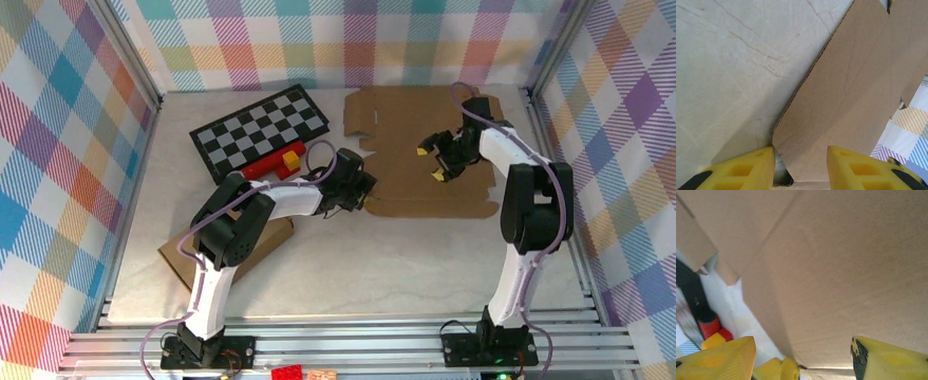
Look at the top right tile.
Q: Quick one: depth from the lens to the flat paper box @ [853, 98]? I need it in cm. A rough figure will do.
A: Depth: 15 centimeters.
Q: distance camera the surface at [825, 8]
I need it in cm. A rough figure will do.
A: Around 8 centimeters.
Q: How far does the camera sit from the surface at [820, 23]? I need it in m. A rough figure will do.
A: Close to 0.08 meters.
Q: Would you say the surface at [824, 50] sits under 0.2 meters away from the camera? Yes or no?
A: yes
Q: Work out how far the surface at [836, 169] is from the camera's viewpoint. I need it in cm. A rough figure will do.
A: 7 centimeters.
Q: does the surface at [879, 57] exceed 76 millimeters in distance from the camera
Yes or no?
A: yes
